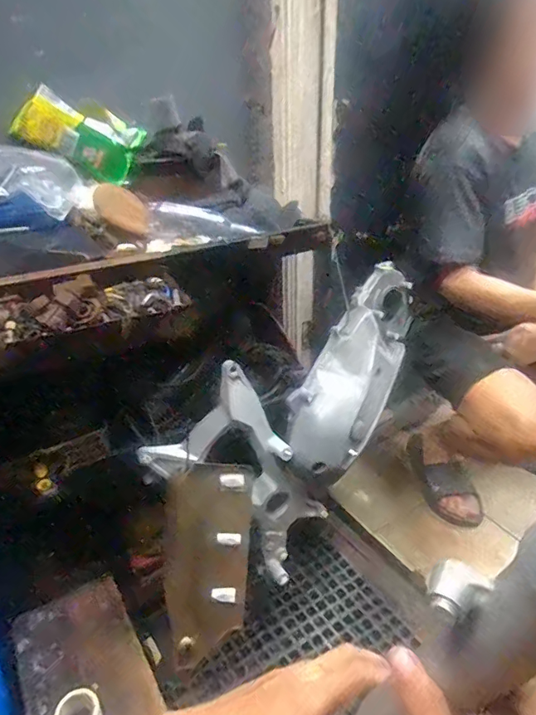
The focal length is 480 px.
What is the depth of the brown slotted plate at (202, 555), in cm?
74.4
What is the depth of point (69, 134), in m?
0.760
